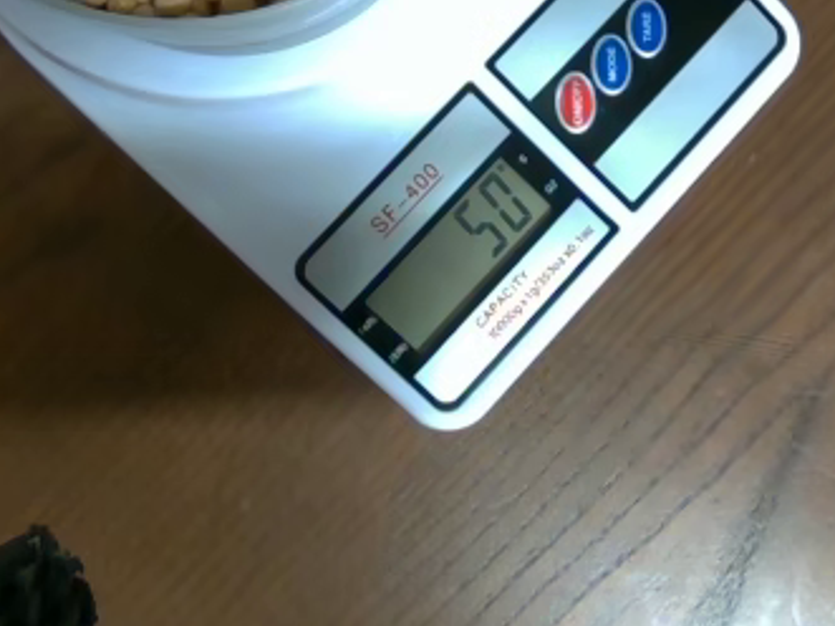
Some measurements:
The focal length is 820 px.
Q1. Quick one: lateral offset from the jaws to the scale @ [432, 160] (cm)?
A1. left by 1.1

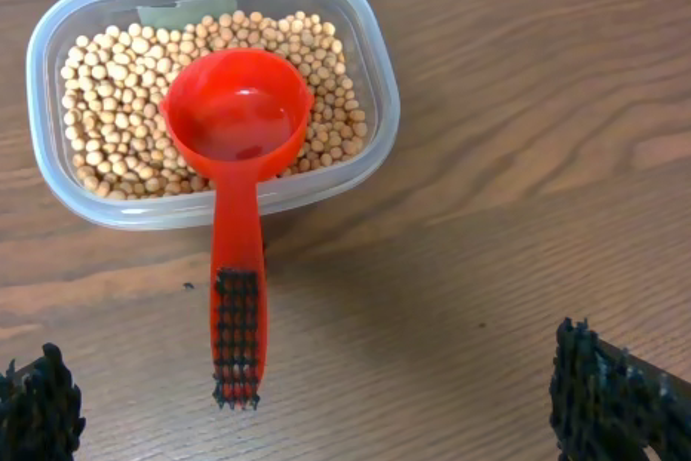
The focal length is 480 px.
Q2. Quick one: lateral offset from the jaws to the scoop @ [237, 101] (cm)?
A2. left by 3.2

